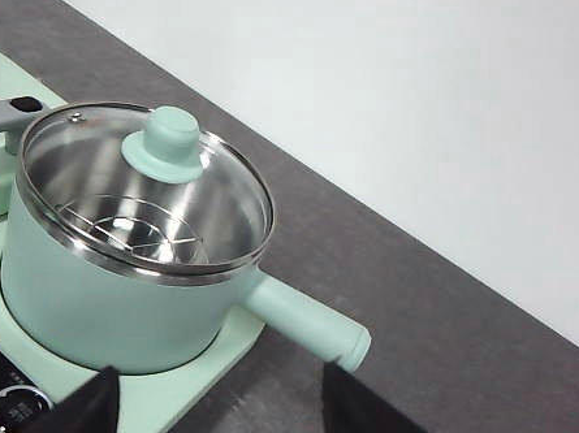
As a diptych made by cutting this image in two, which panel shows the mint-green knob, left or right? left
Set down on a tray, which would leave more free space on it, the mint-green knob or the lid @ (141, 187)? the mint-green knob
Would you need to subtract from the mint-green knob's x-coordinate to reach the centre's x? no
